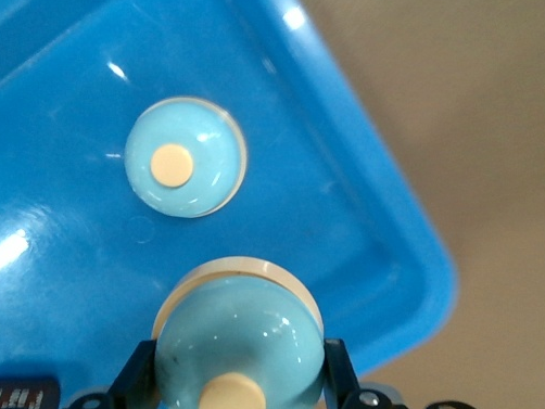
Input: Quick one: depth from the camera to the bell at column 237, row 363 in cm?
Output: 12.3
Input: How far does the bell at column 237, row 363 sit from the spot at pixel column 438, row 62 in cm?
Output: 19.0
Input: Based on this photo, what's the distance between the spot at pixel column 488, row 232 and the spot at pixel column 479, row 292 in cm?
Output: 3.8
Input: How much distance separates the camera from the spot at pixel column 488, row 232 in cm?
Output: 24.9
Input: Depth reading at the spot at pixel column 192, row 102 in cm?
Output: 21.2
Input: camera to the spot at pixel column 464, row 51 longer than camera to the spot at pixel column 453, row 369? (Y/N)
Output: N.
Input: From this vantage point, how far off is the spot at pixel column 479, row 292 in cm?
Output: 25.8
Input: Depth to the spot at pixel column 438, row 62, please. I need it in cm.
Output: 22.7
